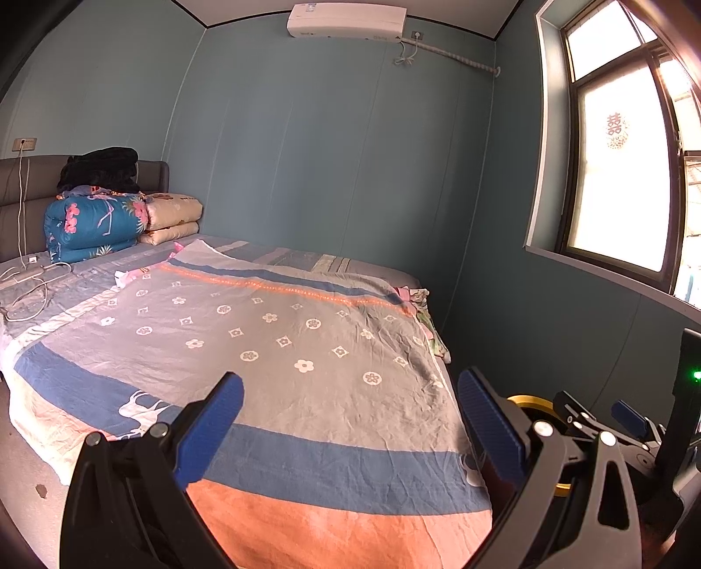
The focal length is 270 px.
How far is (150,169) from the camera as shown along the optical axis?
5.503 ft

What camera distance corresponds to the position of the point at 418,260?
1874mm

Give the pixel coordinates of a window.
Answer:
(622, 175)

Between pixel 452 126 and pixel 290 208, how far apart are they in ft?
4.425

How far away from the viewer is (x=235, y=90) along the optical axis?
5.276 feet

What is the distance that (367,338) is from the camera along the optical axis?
0.764 m

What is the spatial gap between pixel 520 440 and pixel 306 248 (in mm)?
1975

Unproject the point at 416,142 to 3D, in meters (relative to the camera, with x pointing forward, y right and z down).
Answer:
(1.619, 0.469, -1.090)

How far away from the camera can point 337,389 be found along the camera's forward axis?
0.555m

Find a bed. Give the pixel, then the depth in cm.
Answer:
(281,350), 65.0 cm

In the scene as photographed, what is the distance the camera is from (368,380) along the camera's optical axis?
1.975 feet

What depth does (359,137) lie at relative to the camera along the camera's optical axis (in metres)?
1.661

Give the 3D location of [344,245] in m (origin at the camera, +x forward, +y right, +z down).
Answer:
(1.915, -0.039, -0.375)

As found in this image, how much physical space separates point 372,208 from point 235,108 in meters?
1.453

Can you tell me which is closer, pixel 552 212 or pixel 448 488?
pixel 448 488

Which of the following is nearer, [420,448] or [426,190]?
[420,448]

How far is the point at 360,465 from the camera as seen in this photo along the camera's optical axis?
362 millimetres

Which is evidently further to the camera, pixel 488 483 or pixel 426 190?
pixel 426 190

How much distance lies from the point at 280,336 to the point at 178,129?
2.410 meters
